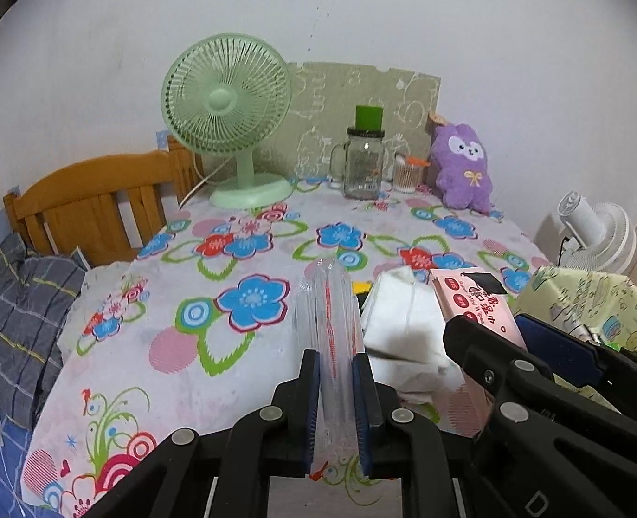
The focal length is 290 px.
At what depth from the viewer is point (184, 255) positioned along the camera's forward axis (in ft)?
1.272

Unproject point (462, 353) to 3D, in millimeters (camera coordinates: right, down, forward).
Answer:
(57, 37, 98)

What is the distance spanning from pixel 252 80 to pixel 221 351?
37.4 cm

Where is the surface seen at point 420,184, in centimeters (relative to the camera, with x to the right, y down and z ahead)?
(24.9, -18.9, 66.4)

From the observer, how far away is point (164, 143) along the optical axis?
0.595 meters

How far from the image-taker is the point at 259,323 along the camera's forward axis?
11.07 inches

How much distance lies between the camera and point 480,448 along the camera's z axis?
1.92 inches

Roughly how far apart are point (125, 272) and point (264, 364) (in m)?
0.281

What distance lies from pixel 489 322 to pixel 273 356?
190mm

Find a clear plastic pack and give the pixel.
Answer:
[328, 319]

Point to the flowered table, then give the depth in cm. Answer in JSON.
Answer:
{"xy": [154, 314], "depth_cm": 28.6}

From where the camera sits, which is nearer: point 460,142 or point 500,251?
point 500,251

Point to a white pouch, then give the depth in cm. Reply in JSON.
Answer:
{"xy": [404, 319], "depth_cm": 23.1}

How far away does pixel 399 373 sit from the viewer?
0.685 feet

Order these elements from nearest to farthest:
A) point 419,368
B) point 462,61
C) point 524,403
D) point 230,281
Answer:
point 524,403, point 419,368, point 230,281, point 462,61

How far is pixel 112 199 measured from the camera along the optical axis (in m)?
0.656

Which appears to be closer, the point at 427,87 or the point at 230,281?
the point at 230,281

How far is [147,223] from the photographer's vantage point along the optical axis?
694 millimetres

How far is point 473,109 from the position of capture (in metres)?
0.557

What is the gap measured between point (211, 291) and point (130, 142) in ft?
1.889
